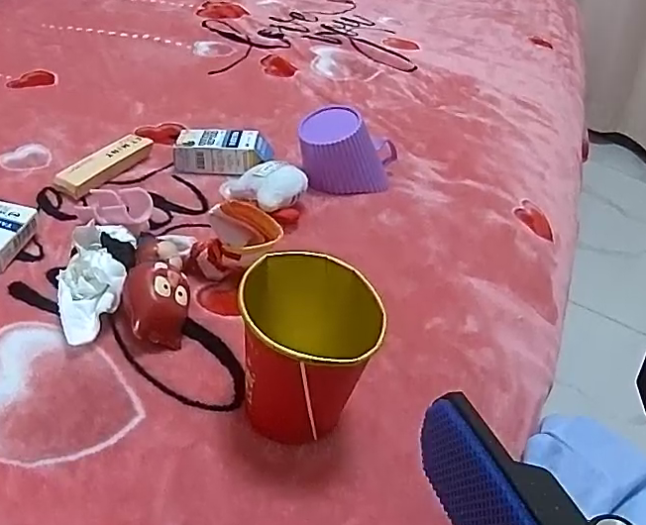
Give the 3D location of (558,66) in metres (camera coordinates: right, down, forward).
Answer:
(0.398, -0.306, 0.909)

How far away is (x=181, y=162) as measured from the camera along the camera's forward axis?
495mm

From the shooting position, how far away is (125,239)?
38.6 centimetres

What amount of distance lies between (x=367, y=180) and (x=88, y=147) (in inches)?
9.88

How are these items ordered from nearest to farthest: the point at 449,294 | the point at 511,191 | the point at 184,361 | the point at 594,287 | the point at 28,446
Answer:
the point at 28,446, the point at 184,361, the point at 449,294, the point at 511,191, the point at 594,287

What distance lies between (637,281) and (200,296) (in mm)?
1335

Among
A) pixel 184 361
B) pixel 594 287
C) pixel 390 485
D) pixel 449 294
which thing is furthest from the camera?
pixel 594 287

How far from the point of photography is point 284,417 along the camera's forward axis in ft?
0.96

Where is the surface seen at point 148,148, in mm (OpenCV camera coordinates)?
(-149, -100, 506)

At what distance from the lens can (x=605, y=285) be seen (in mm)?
1358

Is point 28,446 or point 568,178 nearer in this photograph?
point 28,446

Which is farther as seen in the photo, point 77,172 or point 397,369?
point 77,172

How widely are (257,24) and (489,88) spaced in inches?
13.84

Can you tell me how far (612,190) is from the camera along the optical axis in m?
1.73

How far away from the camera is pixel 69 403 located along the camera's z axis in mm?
303

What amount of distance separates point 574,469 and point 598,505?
0.108 ft

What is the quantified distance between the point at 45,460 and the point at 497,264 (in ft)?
1.19

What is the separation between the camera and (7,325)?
0.34 m

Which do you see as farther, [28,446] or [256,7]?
[256,7]

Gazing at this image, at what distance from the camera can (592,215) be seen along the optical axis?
159.2 cm

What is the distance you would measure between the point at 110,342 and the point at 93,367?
22 millimetres

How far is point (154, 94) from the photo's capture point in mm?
617

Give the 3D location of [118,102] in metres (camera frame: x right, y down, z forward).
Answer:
(-0.209, -0.168, 0.594)
